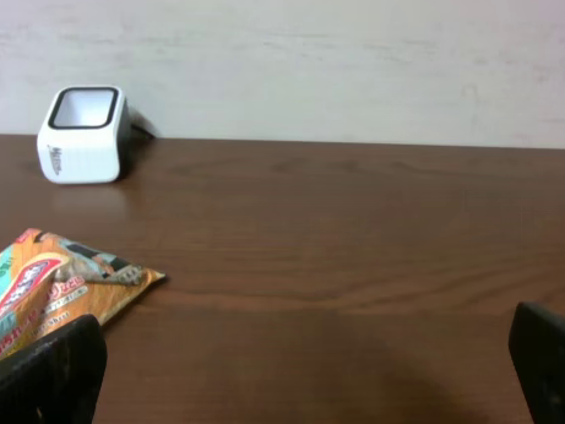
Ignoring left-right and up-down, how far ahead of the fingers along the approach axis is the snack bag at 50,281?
approx. 15.7cm
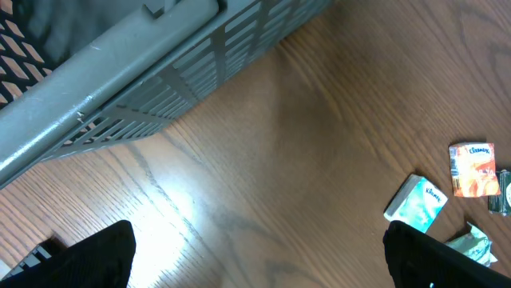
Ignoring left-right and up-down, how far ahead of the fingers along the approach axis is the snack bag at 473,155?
approx. 24.1cm
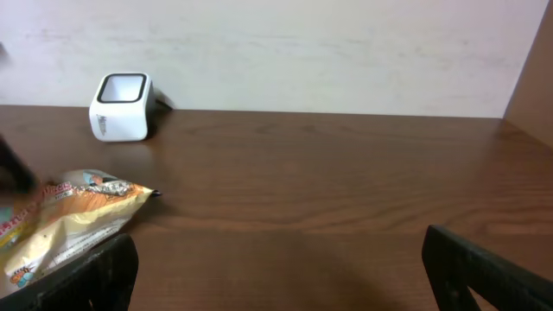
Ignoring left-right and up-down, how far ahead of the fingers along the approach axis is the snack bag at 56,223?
approx. 13.9cm
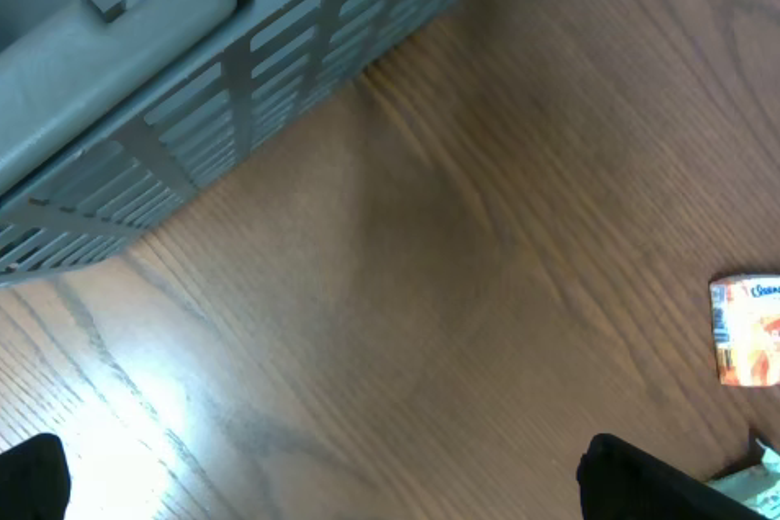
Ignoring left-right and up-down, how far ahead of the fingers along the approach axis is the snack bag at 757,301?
approx. 24.2cm
